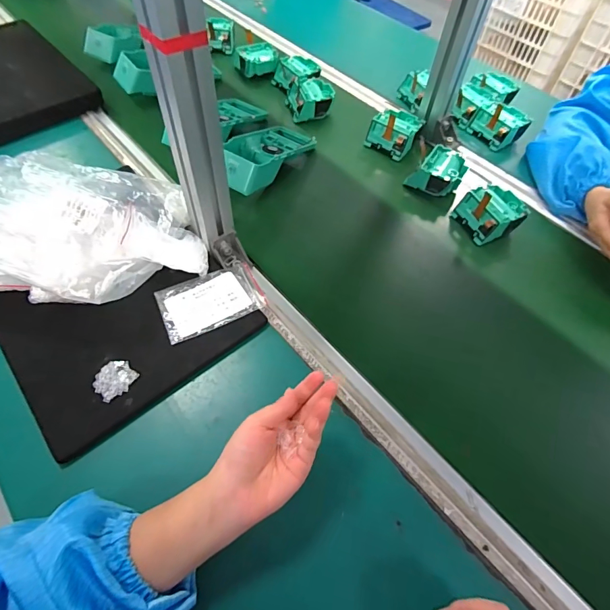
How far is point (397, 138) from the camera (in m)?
0.645
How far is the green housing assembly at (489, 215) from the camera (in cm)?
57.2
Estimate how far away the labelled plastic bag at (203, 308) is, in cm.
47.1
